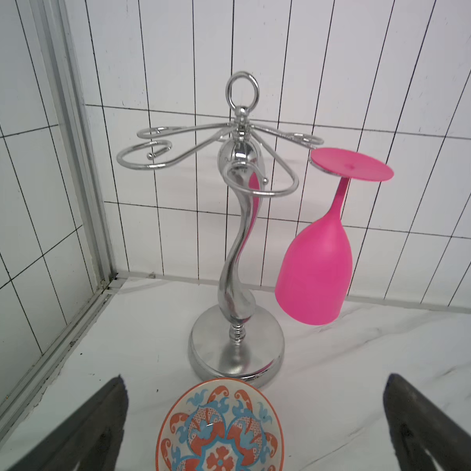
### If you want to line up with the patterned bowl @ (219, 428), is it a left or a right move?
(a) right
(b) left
b

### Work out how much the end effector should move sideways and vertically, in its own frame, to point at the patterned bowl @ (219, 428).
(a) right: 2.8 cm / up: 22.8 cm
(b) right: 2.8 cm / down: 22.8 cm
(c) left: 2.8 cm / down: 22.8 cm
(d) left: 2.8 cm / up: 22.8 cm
c

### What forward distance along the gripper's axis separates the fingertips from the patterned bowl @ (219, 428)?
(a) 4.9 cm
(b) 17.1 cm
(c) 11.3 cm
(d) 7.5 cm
c

